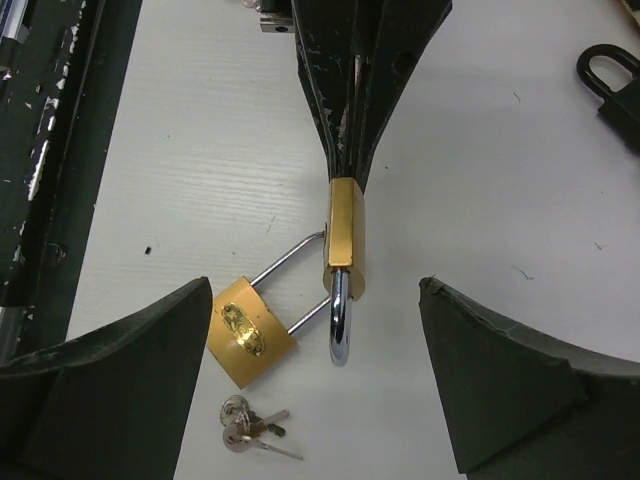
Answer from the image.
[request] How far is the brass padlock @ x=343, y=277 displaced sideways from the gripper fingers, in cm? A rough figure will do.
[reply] right: 1
